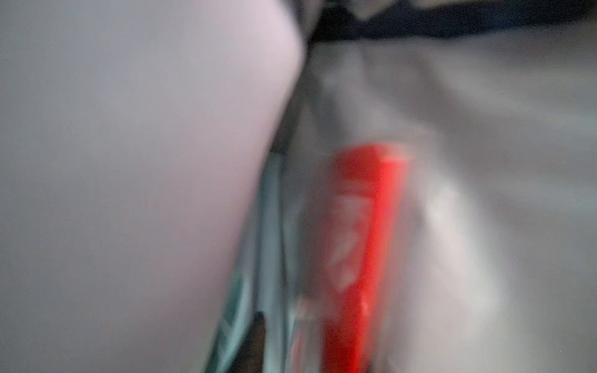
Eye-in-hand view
In this image, the depth of the point at 263,340 is roughly 87 mm.
The point at 386,361 appears at a camera distance of 106 mm.
Measured from the camera, the point at 226,341 is 123 mm away.
